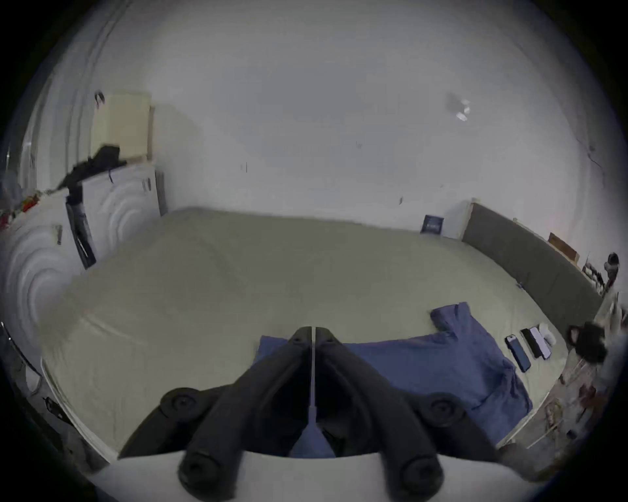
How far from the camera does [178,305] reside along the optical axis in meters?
0.363

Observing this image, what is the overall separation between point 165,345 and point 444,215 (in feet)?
5.203

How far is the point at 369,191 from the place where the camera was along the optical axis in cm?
104.9

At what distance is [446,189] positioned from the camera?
1.033m

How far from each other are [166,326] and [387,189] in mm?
1204

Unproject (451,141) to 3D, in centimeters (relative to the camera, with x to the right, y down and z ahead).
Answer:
(91.9, -74.1, 87.3)

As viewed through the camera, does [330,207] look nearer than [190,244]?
No

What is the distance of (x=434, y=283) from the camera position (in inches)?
22.92

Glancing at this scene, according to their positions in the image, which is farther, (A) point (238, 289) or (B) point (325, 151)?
(B) point (325, 151)

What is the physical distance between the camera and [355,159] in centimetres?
96.0

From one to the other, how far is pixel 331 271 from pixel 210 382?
45.1cm

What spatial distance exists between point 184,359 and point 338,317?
1.135 feet

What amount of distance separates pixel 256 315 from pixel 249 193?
33.53 inches

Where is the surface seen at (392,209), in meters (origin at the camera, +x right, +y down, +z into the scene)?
(0.501, -0.274, 1.102)

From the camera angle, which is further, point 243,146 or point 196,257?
point 243,146

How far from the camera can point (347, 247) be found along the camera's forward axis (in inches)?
30.04

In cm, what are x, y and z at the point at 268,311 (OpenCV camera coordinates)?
(-10.5, 13.8, 40.4)

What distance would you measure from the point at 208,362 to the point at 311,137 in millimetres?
1062

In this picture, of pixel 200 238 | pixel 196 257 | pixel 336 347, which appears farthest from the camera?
pixel 200 238

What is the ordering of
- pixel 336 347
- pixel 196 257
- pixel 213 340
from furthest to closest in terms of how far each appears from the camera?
pixel 196 257, pixel 213 340, pixel 336 347

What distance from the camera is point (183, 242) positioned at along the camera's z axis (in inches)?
24.15

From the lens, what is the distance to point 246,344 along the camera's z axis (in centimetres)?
31.9

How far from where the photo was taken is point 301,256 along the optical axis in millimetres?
651
